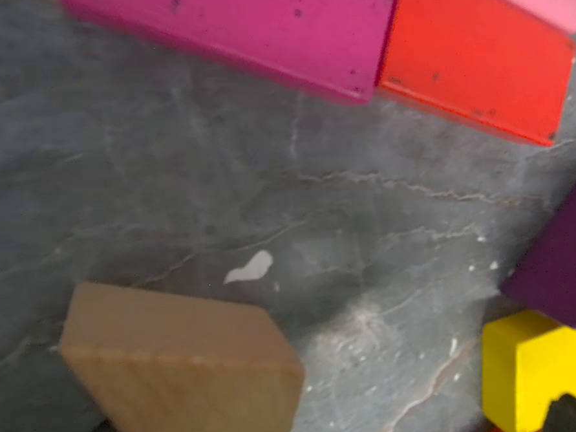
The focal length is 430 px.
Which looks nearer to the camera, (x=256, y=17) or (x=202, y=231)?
(x=256, y=17)

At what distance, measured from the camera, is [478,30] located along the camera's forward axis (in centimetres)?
9.8

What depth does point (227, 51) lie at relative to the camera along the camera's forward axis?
8.1 centimetres

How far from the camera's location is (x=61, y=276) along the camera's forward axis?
0.095 meters

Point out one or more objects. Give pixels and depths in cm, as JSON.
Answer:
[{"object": "tan wedge", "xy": [194, 394], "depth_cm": 7.7}]

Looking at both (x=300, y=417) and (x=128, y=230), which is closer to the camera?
(x=128, y=230)

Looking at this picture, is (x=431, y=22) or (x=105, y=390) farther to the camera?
(x=431, y=22)

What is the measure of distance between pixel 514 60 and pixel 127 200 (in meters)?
0.098

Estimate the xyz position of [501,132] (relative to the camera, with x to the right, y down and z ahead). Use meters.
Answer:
(0.059, -0.021, 0.111)

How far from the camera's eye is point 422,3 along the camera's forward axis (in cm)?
9.1

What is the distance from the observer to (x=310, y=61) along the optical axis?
86 mm

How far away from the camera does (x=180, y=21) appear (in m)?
0.077

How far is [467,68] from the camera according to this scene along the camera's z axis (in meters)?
0.099

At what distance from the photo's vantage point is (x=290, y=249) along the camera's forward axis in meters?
0.110

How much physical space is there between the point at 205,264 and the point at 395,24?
6.6cm

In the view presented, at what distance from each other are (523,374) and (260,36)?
11.7 cm

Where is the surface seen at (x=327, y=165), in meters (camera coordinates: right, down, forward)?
(0.010, -0.012, 0.108)
